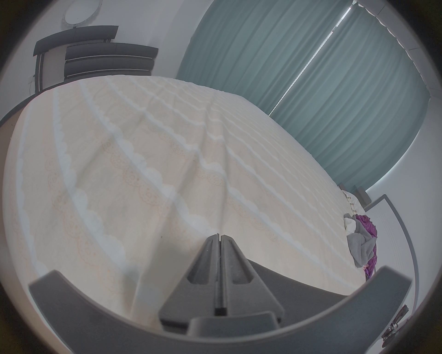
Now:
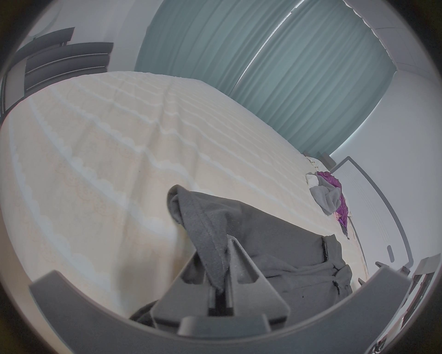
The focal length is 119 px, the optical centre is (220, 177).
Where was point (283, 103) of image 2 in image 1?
[324, 129]
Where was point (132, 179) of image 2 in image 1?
[153, 247]
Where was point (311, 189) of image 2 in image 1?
[348, 236]
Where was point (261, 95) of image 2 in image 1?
[302, 117]
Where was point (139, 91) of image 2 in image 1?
[178, 102]
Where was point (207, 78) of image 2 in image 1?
[248, 95]
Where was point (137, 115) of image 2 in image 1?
[172, 135]
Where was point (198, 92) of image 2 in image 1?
[241, 110]
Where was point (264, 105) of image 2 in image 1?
[304, 129]
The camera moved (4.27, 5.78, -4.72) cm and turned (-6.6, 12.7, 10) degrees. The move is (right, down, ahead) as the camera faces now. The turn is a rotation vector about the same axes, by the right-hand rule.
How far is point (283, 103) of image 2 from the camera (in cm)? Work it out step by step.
In image 1: (324, 129)
Lens distortion: too large to triangulate
Estimated depth ≈ 122.2 cm
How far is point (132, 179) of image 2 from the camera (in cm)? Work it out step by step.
In image 1: (153, 247)
Lens distortion: too large to triangulate
Estimated depth ≈ 12.4 cm
